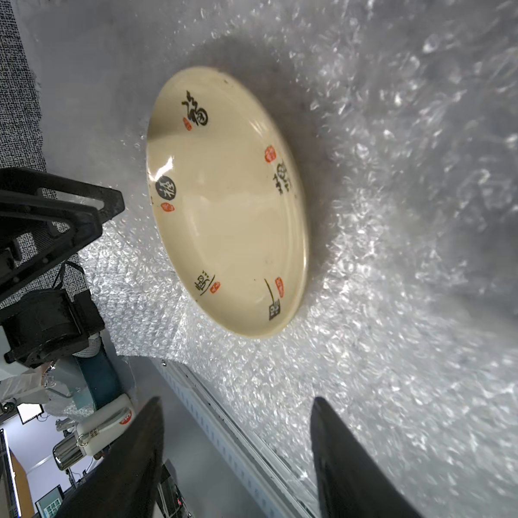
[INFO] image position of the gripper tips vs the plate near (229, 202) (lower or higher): lower
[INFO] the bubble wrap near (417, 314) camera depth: 12.0 centimetres
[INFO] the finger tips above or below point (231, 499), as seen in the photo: above
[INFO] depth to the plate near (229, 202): 18.2 centimetres
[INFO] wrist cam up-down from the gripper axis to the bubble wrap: up: 1.2 centimetres
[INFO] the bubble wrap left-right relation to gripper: right
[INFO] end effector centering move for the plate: left: 0.7 centimetres, up: 3.2 centimetres
